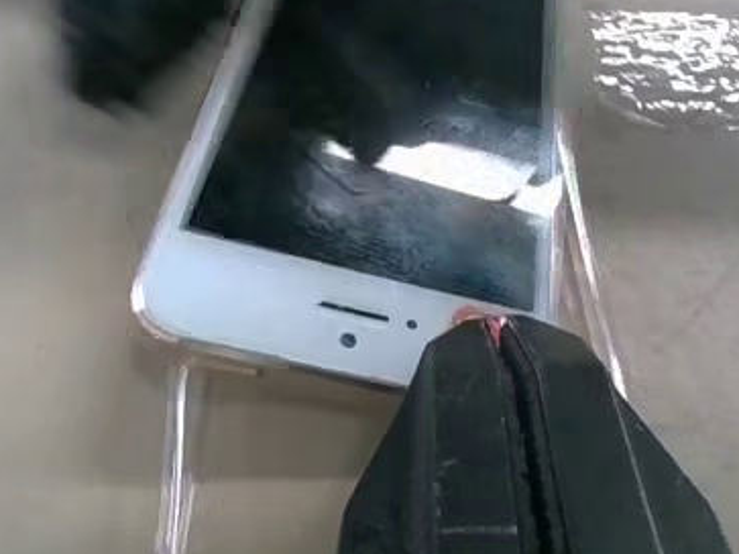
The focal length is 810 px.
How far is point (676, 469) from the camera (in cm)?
6.9
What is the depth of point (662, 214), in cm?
14.1
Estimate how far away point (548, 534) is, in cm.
6.2
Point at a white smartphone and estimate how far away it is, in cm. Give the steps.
Position in the image: (367, 190)
Edge pixels: (214, 83), (561, 188)
Apparent size = √((561 - 214)² + (188 - 83)²) = 363 px
Physical size ≈ 5.7 cm
Distance = focal length · physical size / apparent size = 810 · 5.7 / 363 = 12.7 cm
